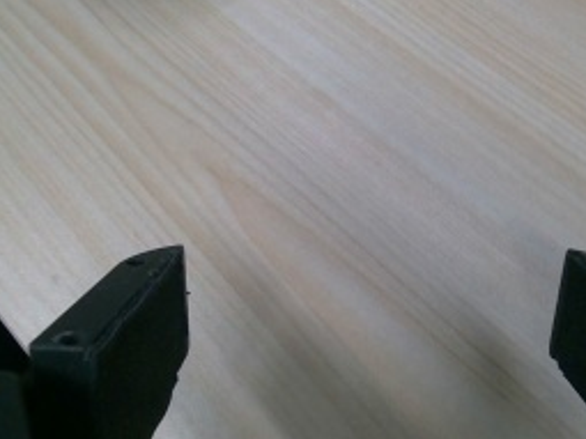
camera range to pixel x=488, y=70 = 5.6 inches
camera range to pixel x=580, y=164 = 5.1 inches
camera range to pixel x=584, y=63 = 5.5 inches
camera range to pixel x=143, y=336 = 3.0 inches
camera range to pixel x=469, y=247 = 4.9 inches
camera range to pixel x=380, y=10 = 6.1 inches
